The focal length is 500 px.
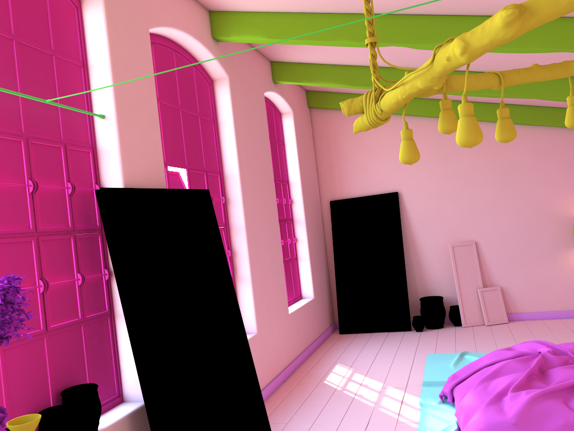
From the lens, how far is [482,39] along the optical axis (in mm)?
1750

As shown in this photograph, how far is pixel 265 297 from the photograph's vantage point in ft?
18.8

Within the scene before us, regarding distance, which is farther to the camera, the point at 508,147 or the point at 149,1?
the point at 508,147

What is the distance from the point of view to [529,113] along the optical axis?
743 centimetres

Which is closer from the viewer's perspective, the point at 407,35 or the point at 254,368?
the point at 254,368

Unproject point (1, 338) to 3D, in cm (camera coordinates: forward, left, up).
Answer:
(196, 112, -46)

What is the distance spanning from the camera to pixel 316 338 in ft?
24.5

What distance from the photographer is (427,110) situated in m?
7.89

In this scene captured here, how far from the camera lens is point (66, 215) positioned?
3.22 m

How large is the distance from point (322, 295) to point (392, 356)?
1868 mm

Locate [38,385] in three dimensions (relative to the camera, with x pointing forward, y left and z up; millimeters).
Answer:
(2871, 1436, -950)

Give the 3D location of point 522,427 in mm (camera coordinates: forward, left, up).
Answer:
(3438, -1626, -1428)

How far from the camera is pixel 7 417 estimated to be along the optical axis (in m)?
2.01

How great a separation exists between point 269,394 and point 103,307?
2604 millimetres

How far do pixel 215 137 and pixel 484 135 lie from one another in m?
4.52

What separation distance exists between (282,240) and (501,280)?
3521mm

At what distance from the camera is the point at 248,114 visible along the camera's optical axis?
587cm

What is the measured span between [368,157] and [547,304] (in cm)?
357

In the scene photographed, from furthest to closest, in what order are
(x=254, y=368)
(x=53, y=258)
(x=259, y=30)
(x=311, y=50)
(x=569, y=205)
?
(x=569, y=205) > (x=311, y=50) > (x=259, y=30) > (x=254, y=368) > (x=53, y=258)

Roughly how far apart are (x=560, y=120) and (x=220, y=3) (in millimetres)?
5298

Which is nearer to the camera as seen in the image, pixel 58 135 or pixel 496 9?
pixel 58 135

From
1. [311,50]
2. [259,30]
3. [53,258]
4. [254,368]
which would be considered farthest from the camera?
[311,50]

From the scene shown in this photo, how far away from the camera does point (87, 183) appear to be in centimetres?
345
